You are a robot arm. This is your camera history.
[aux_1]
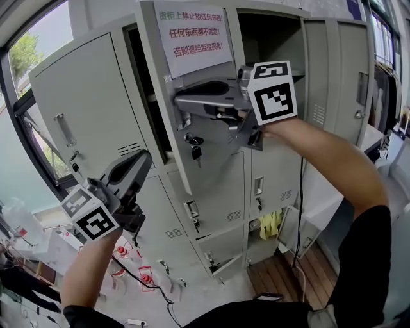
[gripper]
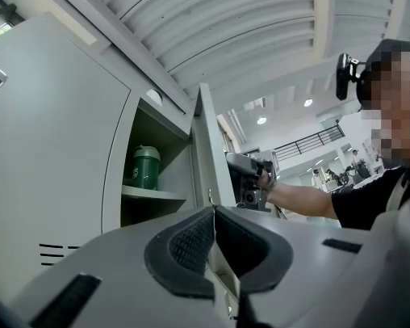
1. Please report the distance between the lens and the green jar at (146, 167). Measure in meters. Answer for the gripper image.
approx. 0.340 m
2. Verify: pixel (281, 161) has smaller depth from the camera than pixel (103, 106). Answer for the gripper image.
no
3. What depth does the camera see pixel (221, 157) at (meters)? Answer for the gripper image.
approx. 0.185 m
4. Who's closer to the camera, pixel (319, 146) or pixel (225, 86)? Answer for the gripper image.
pixel (225, 86)
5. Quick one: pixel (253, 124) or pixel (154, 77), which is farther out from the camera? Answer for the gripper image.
pixel (253, 124)
